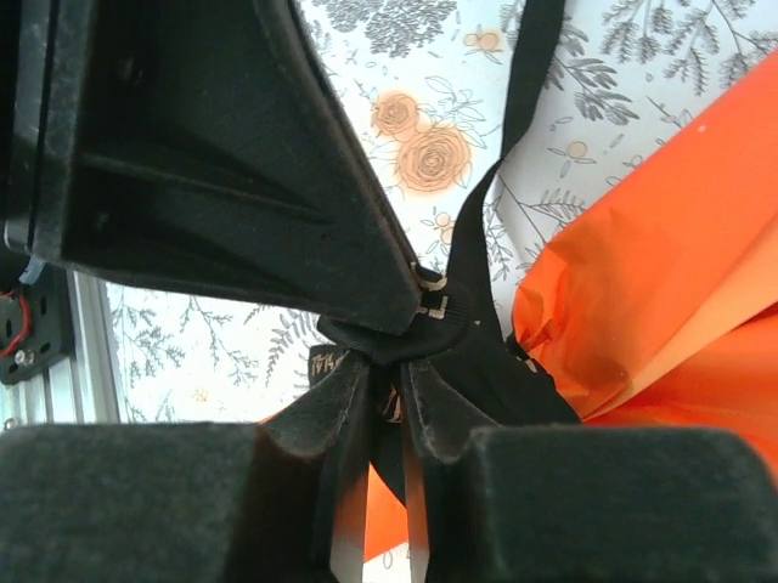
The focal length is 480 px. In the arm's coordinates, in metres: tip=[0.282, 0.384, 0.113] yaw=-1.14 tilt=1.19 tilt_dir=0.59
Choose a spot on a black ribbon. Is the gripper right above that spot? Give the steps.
Black ribbon: pixel (455, 333)
Going straight down, the gripper lands at: (385, 351)
Error right in the image: about 0.025 m
Error up in the image: about 0.000 m
Image right, in the arm's axes = (cos(yaw), sin(yaw)) = (cos(-1.14), sin(-1.14)) = (0.418, -0.909)
Image up, in the arm's axes = (-sin(yaw), cos(yaw)) = (0.909, 0.418)
Move = error right * image right + error up * image up = 0.025 * (0.418, -0.909) + 0.000 * (0.909, 0.418) = (0.010, -0.023) m
Goal = tip + move = (0.282, 0.384) + (0.010, -0.023) = (0.292, 0.361) m
Length of the move = sqrt(0.010^2 + (-0.023)^2) = 0.025 m
Lined up (within 0.02 m)? 0.025 >= 0.02, so no
